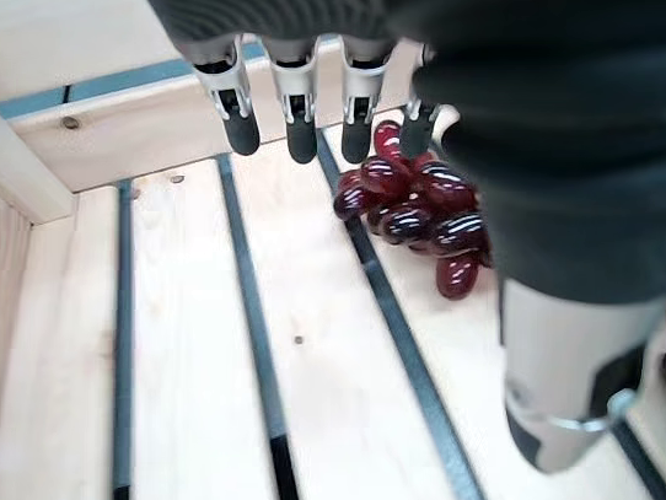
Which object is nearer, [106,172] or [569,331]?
[569,331]

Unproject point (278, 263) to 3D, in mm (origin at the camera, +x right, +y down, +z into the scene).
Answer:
(-35, 9, 246)

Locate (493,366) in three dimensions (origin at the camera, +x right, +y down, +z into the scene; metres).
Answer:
(0.083, 0.060, 0.194)

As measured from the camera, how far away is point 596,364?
0.067m

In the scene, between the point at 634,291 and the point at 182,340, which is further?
the point at 182,340

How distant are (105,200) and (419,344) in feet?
0.830

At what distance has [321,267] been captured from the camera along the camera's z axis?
0.240 meters

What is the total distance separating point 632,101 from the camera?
0.147 ft

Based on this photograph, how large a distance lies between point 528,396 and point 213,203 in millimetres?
251

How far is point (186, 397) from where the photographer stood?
20.5cm

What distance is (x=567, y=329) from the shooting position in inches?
2.55

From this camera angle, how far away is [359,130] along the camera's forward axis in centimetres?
18.2

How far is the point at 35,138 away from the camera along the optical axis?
0.266 metres

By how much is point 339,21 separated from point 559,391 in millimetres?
80

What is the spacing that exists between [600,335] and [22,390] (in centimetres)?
27.7

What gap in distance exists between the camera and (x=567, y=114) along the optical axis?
0.047 meters

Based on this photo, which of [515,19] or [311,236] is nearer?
[515,19]

